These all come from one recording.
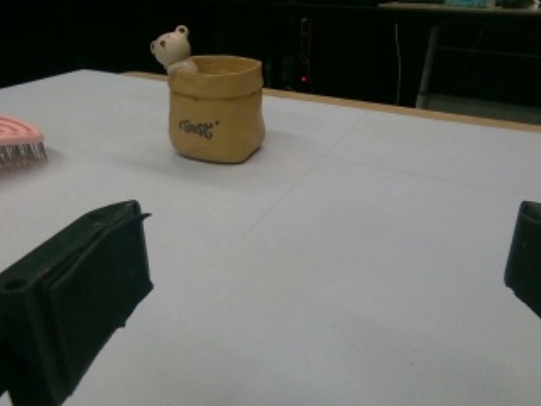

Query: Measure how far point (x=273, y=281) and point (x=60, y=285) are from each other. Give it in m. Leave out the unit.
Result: 0.142
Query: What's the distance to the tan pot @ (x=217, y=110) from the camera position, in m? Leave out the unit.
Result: 0.295
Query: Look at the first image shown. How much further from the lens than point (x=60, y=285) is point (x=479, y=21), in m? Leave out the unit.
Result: 0.906
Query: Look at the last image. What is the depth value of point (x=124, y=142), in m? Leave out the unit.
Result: 0.369
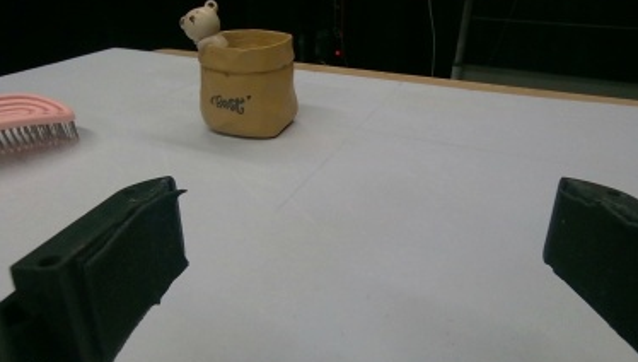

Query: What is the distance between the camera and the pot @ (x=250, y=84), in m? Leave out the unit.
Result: 0.294
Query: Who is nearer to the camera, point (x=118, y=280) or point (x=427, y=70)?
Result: point (x=118, y=280)
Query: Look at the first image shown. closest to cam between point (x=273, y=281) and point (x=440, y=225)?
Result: point (x=273, y=281)
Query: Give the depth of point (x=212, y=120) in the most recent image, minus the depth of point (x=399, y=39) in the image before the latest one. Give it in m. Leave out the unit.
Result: -1.261
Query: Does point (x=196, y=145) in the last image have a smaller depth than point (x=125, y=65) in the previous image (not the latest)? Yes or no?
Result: Yes.
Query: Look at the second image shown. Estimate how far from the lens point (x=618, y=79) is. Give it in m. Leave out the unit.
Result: 1.388
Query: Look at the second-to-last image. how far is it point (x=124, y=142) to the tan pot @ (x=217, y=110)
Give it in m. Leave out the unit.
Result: 0.126
